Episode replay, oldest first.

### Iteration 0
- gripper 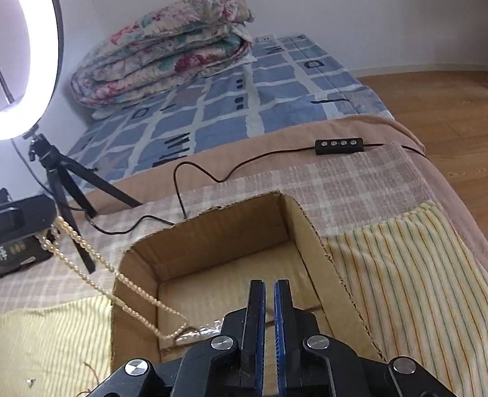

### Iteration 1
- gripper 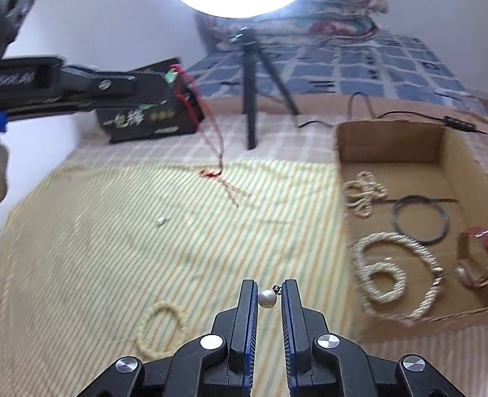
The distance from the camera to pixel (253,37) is 15.5 inches.
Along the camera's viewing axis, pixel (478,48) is 38.6 inches out.
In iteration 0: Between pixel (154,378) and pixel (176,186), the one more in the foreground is pixel (154,378).
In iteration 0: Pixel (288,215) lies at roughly 9.9 inches from the camera.
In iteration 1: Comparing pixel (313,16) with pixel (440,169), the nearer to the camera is pixel (440,169).
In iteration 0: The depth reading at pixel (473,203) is 23.0 inches.
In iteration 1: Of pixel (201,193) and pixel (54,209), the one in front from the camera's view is pixel (201,193).
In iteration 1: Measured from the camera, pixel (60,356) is 9.1 inches away.
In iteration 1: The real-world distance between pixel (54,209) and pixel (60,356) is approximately 11.8 inches.
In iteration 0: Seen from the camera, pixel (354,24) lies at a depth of 46.6 inches.
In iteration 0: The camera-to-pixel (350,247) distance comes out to 9.7 inches.
